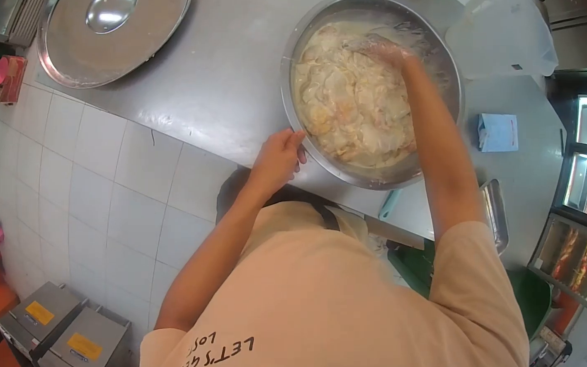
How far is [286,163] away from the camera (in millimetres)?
378

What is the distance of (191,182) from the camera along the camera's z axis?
1.335m

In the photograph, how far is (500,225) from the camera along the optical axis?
61.7 centimetres

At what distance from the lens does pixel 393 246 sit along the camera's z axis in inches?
60.18

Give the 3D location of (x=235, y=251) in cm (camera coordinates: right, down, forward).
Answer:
(-8.0, 9.6, 34.3)

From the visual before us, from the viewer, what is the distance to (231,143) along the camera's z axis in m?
0.529

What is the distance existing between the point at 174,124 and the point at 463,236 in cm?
56.2

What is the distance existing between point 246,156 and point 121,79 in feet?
1.180

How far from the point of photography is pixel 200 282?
0.324 metres

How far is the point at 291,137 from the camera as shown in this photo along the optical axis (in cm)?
39.8

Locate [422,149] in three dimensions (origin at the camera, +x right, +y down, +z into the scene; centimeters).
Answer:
(19.4, -4.9, 34.5)

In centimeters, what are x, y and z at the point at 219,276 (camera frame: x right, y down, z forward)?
(-10.2, 13.0, 32.8)

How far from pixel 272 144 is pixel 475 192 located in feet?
1.004

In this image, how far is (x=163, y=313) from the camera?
312 millimetres

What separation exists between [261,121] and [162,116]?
0.227 metres

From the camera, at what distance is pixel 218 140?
0.525m

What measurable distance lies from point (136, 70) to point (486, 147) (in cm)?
91.8
